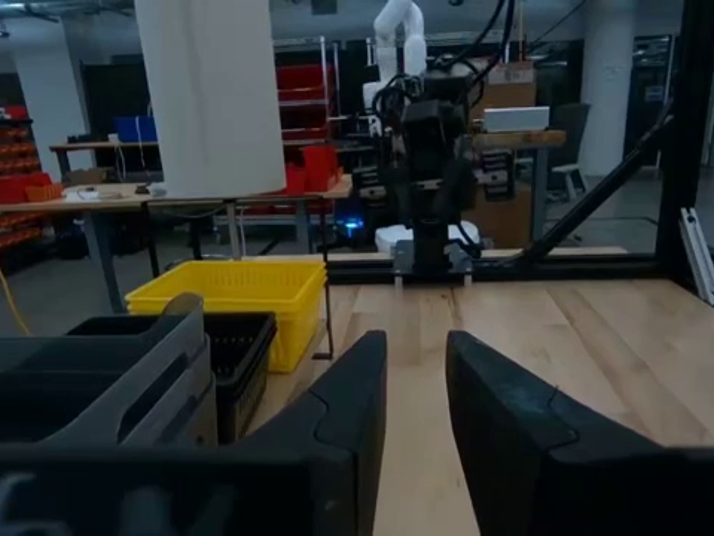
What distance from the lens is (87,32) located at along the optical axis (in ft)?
15.426

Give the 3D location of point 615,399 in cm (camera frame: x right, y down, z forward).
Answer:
(24.2, 12.3, 43.6)

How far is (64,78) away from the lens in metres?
4.745

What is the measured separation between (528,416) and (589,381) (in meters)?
0.464

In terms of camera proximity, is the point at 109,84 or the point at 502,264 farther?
the point at 109,84

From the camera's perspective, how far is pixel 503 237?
2537mm

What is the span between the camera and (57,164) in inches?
194.25

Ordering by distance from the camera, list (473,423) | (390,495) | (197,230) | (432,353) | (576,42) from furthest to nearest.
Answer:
1. (576,42)
2. (197,230)
3. (432,353)
4. (390,495)
5. (473,423)

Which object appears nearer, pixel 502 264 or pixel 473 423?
pixel 473 423

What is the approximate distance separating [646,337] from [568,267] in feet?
0.753

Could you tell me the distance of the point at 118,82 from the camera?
4.809 meters

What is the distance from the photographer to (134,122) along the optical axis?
4.669m

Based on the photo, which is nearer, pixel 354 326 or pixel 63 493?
pixel 63 493

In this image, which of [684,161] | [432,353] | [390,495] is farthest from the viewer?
[684,161]

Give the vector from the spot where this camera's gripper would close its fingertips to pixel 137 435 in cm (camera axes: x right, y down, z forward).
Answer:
(-9.8, 4.3, 7.5)

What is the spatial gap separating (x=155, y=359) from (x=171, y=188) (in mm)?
516

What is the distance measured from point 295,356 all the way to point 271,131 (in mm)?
324

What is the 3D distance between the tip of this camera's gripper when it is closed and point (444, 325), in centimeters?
52.4

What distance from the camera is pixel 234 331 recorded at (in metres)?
0.399

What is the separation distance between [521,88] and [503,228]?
723mm

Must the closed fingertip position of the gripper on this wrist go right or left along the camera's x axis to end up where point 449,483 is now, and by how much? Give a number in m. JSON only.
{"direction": "right", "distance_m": 0.054}

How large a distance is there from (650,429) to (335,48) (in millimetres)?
4420

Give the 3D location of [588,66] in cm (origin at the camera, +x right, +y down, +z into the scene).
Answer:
(218.1, -189.8, 441.7)

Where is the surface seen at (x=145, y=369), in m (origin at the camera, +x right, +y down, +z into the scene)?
(-0.082, 0.040, 0.191)

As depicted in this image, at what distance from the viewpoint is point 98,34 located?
15.465 ft

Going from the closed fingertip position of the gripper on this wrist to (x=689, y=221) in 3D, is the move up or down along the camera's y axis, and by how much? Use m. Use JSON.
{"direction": "up", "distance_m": 0.089}

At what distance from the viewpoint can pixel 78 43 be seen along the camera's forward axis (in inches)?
185.99
